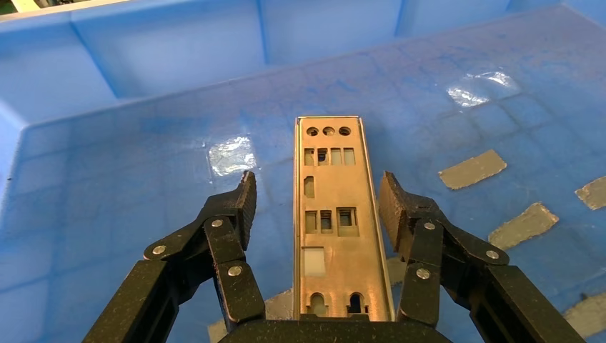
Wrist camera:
- Let me check the distance from pixel (511, 48) to the silver plate near (332, 218).
- approximately 25.3 centimetres
- So which is further, the silver plate near (332, 218) or pixel (511, 48)?
- pixel (511, 48)
- Which one's further back, pixel (323, 281) or pixel (361, 185)?
- pixel (361, 185)
- Tell me the distance from the viewpoint to pixel (550, 98).
- approximately 24.8 centimetres
- Pixel (517, 182) is how far from pixel (361, 185)?
- approximately 10.8 centimetres
- what is distance between pixel (550, 98) and pixel (65, 116)
- approximately 39.7 centimetres
- Now find how far pixel (367, 118) is from pixel (323, 281).
- approximately 13.8 centimetres
